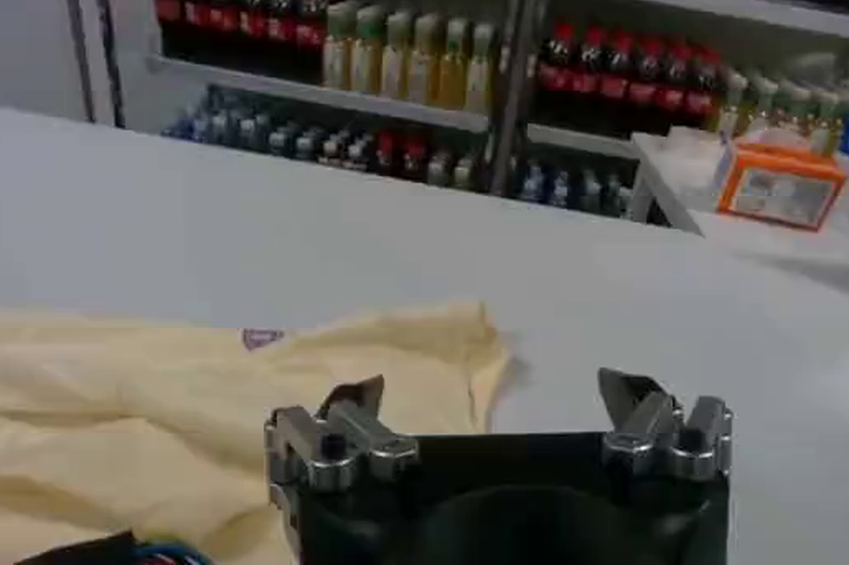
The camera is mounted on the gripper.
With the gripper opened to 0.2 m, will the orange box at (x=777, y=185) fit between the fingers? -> Yes
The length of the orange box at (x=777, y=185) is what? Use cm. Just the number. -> 15.6
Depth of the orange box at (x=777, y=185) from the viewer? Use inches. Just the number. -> 29.2
